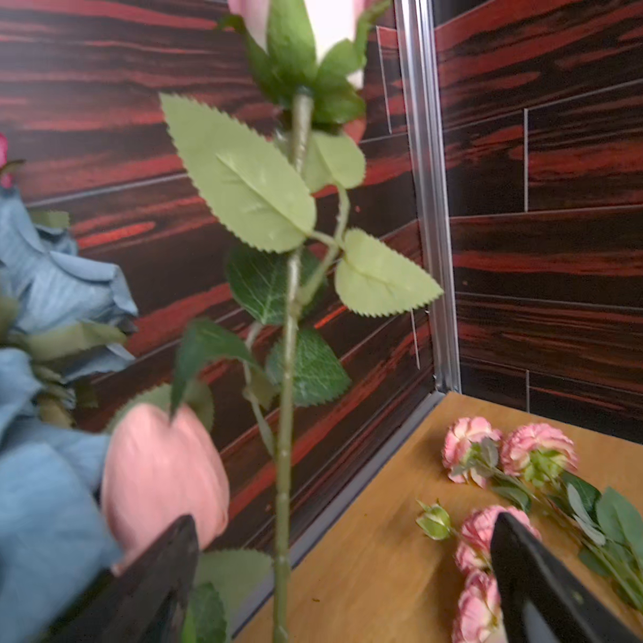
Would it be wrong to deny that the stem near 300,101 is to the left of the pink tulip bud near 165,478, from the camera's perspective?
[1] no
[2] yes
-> 1
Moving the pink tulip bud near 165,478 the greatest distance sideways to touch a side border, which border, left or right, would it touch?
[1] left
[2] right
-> 2
